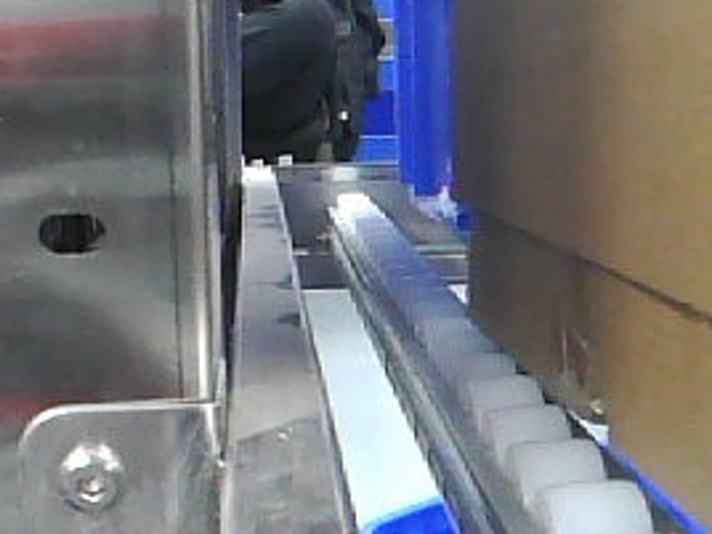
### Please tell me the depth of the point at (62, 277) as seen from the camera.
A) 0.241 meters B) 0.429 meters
A)

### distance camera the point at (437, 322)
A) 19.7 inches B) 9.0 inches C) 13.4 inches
A)

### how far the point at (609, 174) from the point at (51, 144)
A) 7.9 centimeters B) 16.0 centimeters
B)

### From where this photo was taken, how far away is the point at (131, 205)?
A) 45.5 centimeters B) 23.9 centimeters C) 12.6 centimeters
B)

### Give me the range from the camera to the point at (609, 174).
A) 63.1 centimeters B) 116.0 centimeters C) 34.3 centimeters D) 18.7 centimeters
C)

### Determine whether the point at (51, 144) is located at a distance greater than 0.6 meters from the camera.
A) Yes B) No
B)

